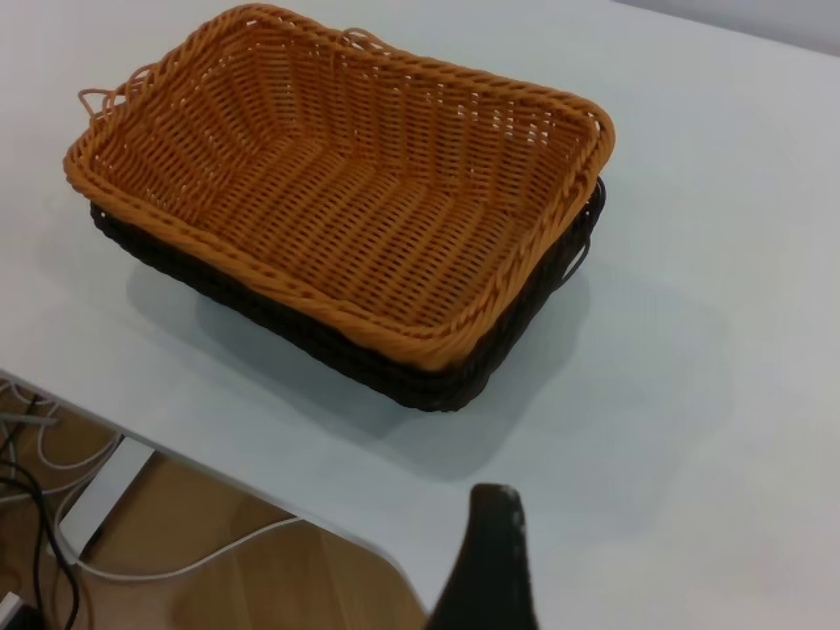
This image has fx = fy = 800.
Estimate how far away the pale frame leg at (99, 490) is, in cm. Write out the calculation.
Actual size ≈ 6.0 cm
Endpoints: (89, 483), (116, 503)
Apparent size = √((116 − 89)² + (503 − 483)²) = 34 px
Distance from the camera = focal length × actual size ÷ apparent size = 800 × 6.0 ÷ 34 = 141.2 cm
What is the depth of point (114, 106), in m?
0.526
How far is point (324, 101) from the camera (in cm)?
58.1
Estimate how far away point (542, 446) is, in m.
0.517
